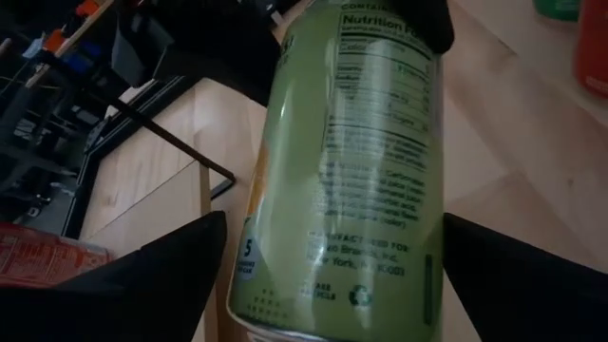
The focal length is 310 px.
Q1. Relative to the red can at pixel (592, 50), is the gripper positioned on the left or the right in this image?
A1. left

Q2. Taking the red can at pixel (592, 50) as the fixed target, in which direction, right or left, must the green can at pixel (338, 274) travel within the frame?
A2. right

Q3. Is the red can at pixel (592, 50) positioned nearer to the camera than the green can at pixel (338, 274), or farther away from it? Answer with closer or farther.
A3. farther

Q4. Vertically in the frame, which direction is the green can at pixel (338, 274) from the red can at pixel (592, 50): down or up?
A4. down

